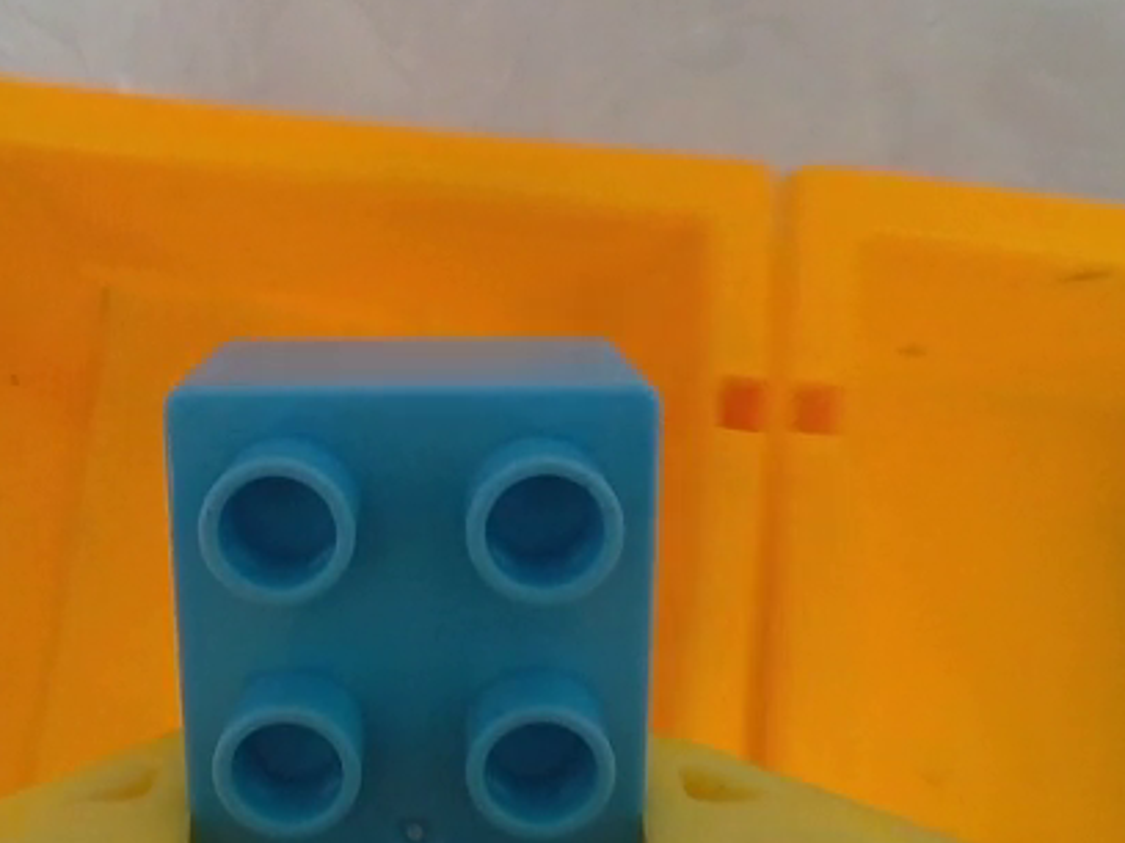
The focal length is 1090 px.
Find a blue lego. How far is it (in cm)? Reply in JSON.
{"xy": [412, 522], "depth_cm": 6.6}
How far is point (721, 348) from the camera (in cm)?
14.1
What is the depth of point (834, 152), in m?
0.233
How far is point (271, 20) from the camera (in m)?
0.234
